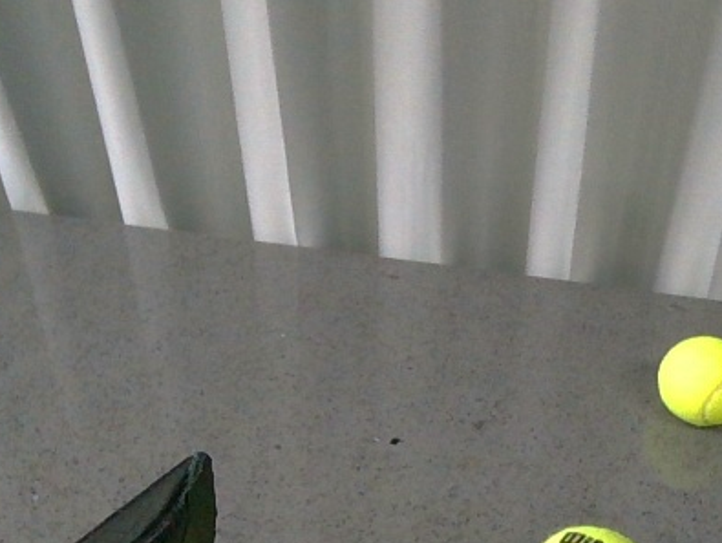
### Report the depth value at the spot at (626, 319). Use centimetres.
66.1 centimetres.

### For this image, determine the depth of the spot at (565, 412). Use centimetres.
53.8 centimetres.

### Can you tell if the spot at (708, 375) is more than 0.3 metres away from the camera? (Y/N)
Y.

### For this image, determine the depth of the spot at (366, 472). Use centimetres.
48.7 centimetres.

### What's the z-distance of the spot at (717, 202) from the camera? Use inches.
25.4 inches.

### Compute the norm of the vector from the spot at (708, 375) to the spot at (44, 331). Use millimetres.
549 millimetres.

